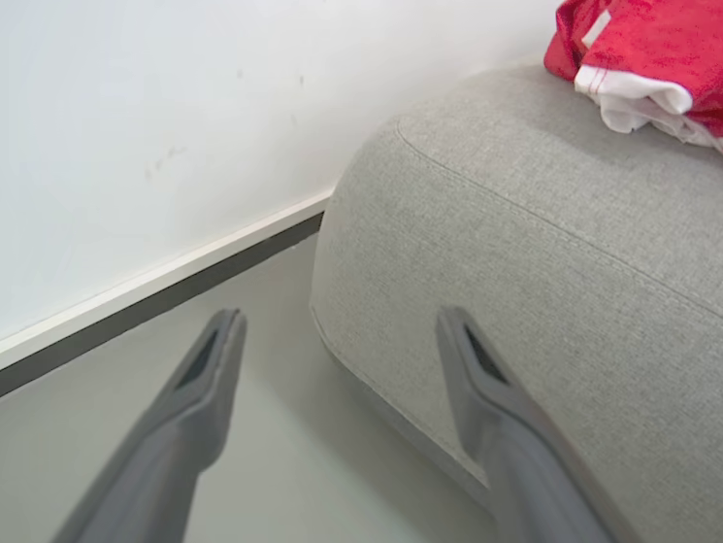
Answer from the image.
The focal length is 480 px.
depth to the spot at (514,323)	32.0 centimeters
camera-to-spot at (279,355) distance	59.6 centimeters
depth reading for the spot at (75,312)	50.0 centimeters
estimated 3D distance, the spot at (189,406) to the spot at (514,323)	27.7 centimeters
